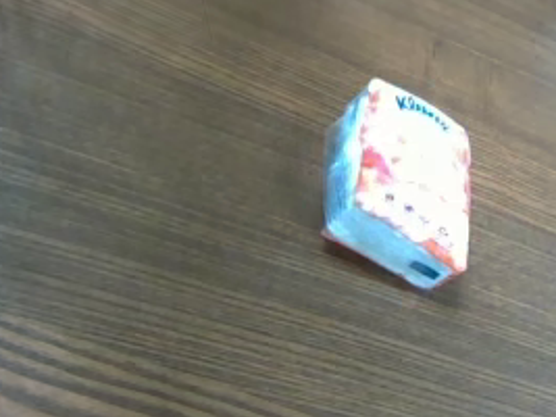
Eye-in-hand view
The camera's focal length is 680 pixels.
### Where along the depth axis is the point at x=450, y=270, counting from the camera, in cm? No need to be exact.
~25 cm

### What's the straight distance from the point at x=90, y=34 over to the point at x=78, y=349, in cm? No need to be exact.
~13 cm

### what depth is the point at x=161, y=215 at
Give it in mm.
~247 mm

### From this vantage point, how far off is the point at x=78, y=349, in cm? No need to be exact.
~21 cm

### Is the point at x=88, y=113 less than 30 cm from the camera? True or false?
True

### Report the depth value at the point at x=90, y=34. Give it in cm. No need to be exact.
~28 cm

